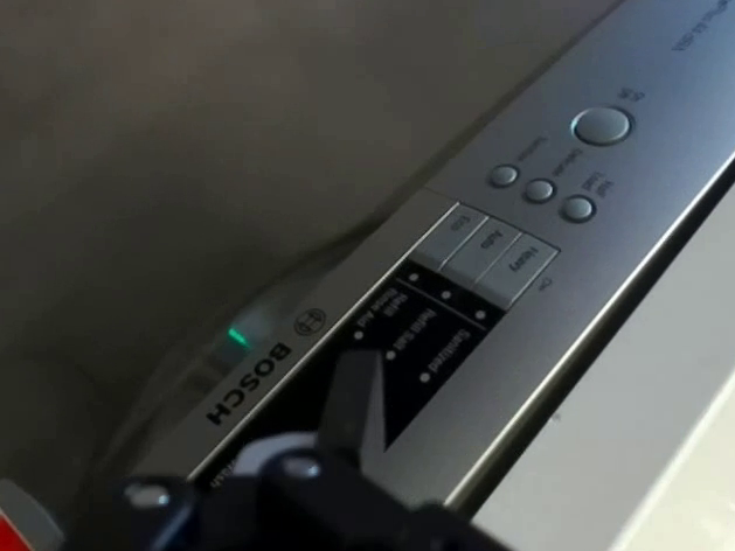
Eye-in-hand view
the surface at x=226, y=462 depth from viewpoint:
27 cm
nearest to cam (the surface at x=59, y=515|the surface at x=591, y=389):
the surface at x=591, y=389
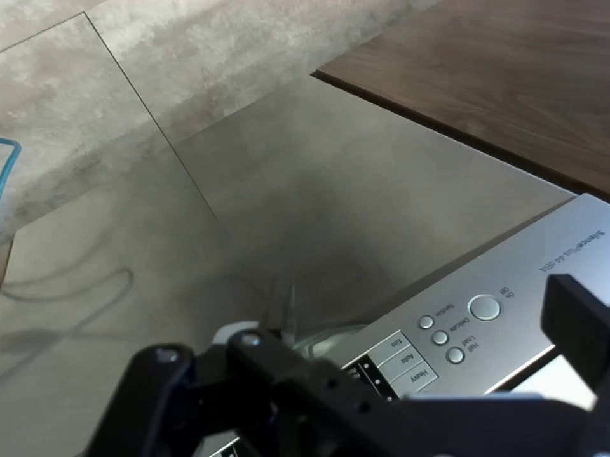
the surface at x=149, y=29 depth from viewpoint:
84 cm
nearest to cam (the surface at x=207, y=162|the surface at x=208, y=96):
the surface at x=207, y=162
